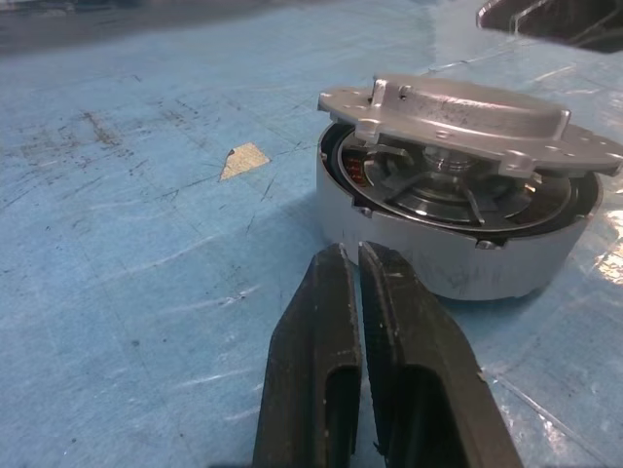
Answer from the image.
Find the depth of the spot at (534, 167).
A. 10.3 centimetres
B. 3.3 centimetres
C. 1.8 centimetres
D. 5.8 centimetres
A
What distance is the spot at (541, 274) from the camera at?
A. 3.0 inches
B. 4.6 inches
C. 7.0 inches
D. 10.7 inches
B
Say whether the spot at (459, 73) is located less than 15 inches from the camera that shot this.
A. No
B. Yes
B
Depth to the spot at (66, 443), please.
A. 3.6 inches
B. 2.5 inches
A
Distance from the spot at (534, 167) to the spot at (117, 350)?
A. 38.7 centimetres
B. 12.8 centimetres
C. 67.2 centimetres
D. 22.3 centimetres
B
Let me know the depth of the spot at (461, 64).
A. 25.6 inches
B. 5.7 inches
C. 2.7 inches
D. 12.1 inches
D
